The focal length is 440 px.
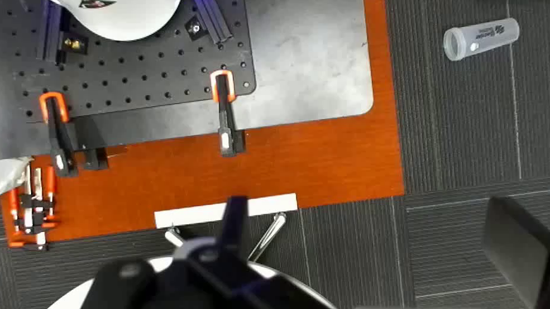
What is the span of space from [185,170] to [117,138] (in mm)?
882

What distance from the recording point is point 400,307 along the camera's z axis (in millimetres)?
1609

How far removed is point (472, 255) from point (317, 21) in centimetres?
134.8

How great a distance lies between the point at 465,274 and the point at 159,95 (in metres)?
1.445

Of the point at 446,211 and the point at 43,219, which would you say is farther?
the point at 446,211

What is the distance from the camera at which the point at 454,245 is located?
1.599 meters

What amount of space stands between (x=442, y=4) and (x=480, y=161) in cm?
56.5

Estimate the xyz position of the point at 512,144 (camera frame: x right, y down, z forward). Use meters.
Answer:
(0.845, -0.036, 1.549)

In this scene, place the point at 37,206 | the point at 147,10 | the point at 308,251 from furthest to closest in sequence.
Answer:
the point at 308,251 > the point at 37,206 > the point at 147,10

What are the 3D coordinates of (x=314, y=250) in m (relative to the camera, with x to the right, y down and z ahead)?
(0.142, 0.344, 1.553)

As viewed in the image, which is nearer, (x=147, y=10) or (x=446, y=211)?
(x=147, y=10)

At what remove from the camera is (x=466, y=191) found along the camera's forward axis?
1569 mm

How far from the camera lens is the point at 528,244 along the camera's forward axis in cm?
12.9

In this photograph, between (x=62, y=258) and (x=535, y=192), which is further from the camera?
(x=535, y=192)

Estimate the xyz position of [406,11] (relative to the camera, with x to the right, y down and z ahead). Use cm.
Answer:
(44.8, -48.7, 149.2)

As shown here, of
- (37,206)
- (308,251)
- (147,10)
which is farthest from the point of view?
(308,251)

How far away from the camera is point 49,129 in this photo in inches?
22.92

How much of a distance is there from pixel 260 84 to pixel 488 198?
129.1 centimetres

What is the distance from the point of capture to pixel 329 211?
5.082 feet

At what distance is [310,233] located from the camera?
1.548 metres

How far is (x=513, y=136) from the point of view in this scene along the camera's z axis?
1546 mm

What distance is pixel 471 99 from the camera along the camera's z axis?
1528mm

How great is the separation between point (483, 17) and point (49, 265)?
1645 mm
